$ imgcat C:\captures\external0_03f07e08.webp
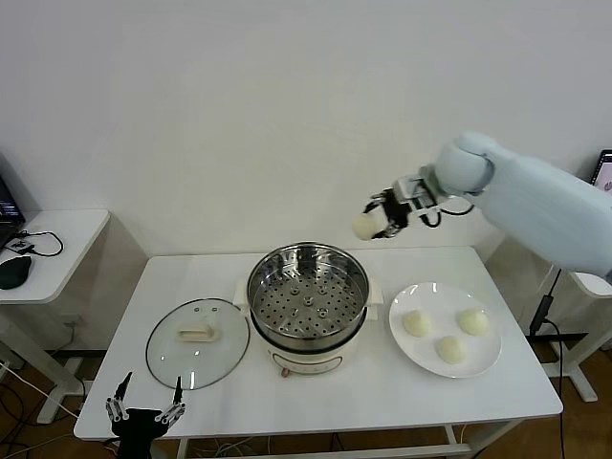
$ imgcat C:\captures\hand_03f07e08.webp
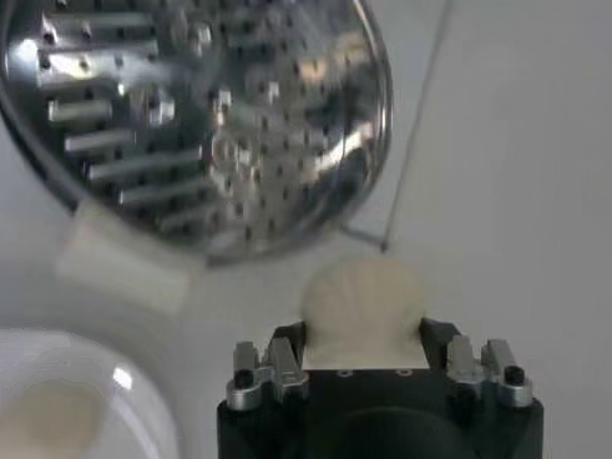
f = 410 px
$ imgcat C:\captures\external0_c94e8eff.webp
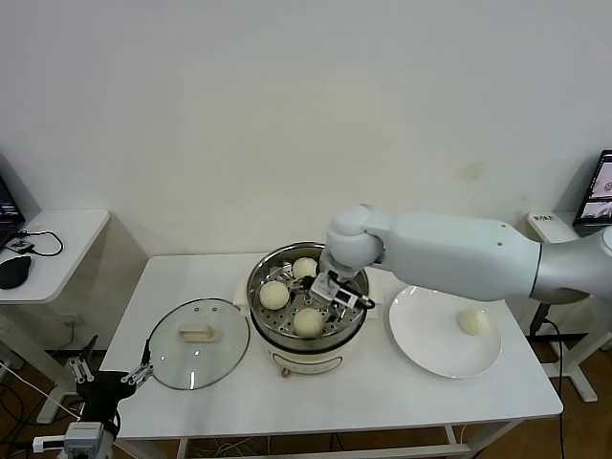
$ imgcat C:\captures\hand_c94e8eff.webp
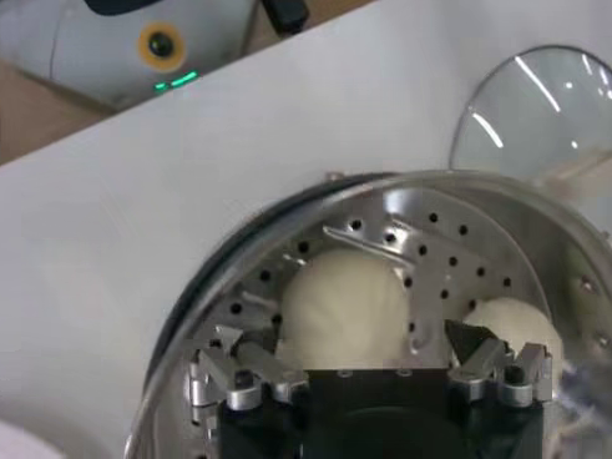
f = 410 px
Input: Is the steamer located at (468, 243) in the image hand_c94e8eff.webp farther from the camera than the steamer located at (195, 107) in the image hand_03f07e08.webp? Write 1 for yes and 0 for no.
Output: 0
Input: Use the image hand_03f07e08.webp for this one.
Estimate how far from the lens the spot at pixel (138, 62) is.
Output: 344 millimetres.
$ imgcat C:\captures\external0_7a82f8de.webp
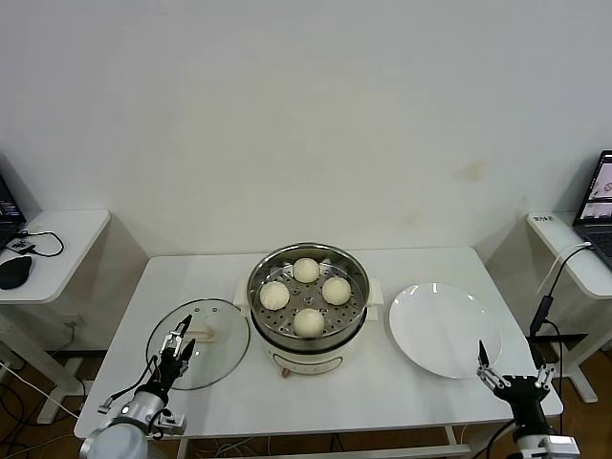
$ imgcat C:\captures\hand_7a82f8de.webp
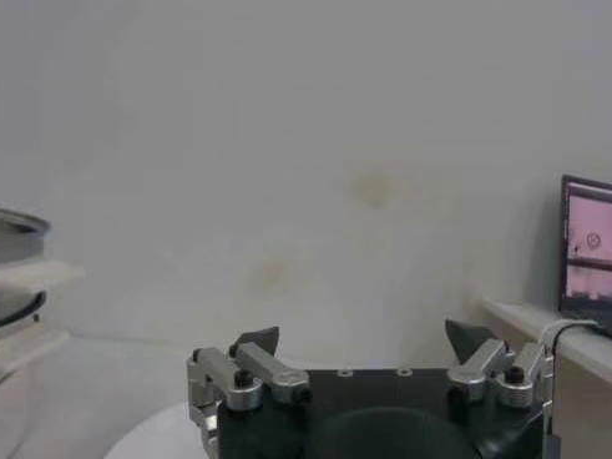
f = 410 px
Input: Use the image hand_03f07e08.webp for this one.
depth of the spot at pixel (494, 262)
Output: 456 millimetres.
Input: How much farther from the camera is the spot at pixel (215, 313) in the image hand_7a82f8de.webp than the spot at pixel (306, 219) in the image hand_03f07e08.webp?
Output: 360 millimetres.
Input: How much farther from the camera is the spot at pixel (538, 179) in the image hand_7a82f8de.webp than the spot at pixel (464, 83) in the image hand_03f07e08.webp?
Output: 103 millimetres.
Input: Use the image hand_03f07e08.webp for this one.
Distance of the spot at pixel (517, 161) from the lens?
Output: 490 millimetres.
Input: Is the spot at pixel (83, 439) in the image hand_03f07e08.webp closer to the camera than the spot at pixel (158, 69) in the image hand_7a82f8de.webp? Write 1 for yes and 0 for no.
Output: 1
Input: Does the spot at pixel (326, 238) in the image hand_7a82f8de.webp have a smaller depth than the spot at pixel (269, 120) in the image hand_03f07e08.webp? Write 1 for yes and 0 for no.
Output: 0
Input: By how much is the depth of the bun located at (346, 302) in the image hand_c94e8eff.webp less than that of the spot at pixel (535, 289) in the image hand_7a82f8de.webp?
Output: 538 millimetres.
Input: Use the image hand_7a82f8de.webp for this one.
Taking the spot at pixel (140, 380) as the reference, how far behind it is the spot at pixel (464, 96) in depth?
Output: 135 millimetres.
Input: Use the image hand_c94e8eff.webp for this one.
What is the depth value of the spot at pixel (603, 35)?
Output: 462 millimetres.
